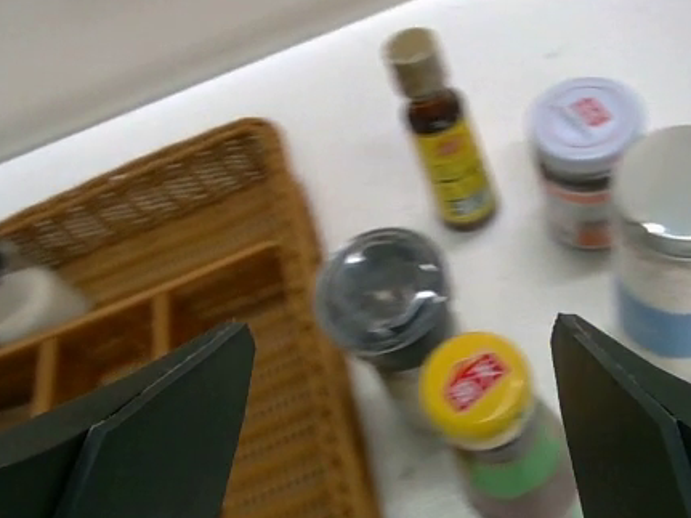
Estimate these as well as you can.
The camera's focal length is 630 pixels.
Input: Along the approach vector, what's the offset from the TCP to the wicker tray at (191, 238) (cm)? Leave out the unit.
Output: 24.7
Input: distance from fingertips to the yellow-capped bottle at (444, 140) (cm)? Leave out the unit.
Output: 23.3
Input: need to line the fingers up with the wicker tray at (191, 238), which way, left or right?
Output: left
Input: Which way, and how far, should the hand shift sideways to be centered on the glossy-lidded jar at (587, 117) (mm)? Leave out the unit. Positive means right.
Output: +98
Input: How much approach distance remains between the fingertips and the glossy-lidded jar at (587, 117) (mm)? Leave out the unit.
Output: 197
